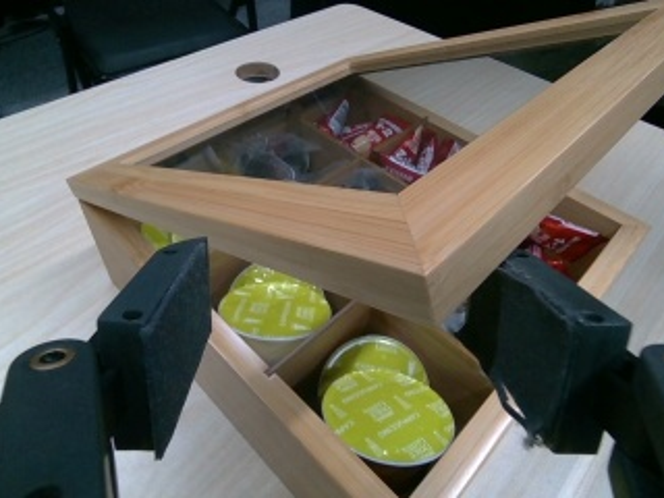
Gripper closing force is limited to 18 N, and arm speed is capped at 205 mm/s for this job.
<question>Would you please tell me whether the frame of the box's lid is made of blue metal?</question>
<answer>No, it looks like light brown wood.</answer>
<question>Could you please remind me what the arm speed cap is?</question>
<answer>205 mm/s</answer>
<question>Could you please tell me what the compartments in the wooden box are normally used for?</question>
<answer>They keep small items sorted and separate.</answer>
<question>Please tell me the depth of the spot at pixel 289,287 as seen from the camera. (in inches) Reply in plain English.</question>
<answer>The spot at pixel 289,287 lies at roughly 9.1 inches from the camera.</answer>
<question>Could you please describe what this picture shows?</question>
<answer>A wooden box with a clear-windowed lid sits partly open on a light wood table, with green-topped round containers and red packets in its compartments and two black gripper fingers in front.</answer>
